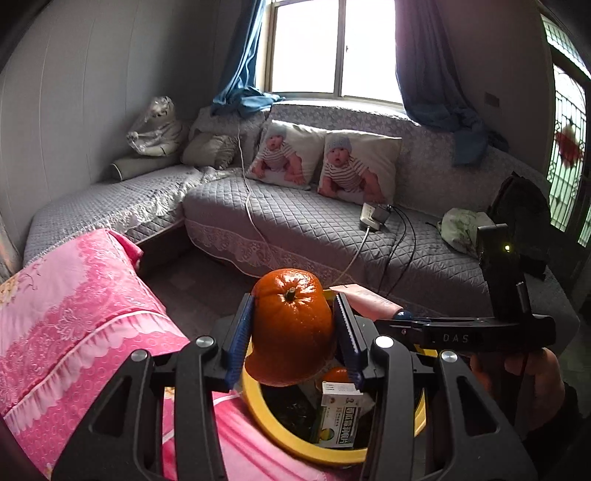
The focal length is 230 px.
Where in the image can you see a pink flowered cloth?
[74, 315]

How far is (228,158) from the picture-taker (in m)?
1.425

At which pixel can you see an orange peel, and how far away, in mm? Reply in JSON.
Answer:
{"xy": [292, 326], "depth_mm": 97}

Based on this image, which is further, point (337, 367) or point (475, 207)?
point (475, 207)

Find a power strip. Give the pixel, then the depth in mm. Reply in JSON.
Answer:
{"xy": [369, 221], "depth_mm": 790}

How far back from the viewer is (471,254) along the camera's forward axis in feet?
2.210

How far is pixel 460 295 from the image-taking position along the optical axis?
0.557 m

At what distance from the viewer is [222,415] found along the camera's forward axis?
0.169 meters

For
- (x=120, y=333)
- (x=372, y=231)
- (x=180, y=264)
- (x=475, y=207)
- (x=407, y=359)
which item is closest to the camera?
(x=407, y=359)

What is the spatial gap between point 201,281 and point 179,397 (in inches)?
45.53

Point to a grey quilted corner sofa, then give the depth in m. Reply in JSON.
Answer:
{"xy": [296, 226], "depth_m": 0.770}

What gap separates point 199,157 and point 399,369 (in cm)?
168.9

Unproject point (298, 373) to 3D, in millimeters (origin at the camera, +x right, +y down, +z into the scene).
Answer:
(1, 62, 93)

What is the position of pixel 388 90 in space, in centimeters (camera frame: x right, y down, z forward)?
(70.4, -113.0, 133.8)

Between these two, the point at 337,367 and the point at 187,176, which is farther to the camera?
the point at 187,176

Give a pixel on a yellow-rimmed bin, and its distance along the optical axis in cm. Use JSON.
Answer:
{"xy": [259, 411], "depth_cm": 18.9}

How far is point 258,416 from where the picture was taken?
18.3cm

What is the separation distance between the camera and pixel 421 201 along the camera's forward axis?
1.040m

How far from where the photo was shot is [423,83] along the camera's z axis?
3.163ft

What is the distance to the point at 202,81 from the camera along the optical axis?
5.660 ft

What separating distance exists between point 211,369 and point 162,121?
191.7 centimetres

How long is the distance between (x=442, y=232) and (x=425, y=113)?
26.97 inches
